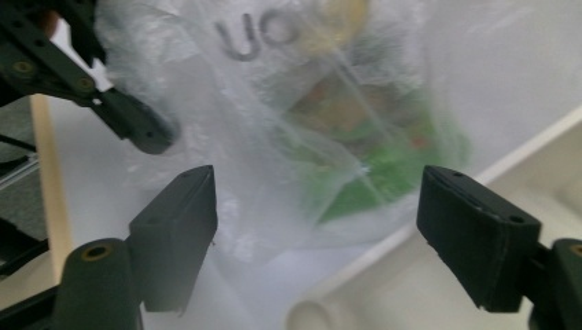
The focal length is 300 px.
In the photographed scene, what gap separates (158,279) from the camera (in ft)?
0.21

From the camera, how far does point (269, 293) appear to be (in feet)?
0.61

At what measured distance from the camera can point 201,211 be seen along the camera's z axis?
82mm

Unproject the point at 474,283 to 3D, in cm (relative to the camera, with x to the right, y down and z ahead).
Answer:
(4.4, 2.9, 7.2)

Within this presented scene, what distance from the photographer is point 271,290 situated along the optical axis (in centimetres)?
18.6

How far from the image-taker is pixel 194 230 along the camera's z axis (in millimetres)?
76

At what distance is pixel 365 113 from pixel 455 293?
0.404 ft

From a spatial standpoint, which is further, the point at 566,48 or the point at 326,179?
the point at 566,48

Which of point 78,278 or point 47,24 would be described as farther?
point 47,24

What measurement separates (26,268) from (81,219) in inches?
6.97

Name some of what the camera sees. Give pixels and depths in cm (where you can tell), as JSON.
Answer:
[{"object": "green packet", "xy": [383, 158], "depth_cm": 20.0}, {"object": "bag", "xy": [288, 83]}]

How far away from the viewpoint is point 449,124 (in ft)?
0.70

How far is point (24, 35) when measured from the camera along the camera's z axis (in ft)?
0.43

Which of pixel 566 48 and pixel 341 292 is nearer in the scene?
pixel 341 292

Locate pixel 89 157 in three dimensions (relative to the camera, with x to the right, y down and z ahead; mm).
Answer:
(-177, -6, 261)

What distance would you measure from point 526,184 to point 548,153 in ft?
0.17

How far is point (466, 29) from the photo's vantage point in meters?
0.27

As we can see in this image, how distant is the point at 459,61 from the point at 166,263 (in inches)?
10.74
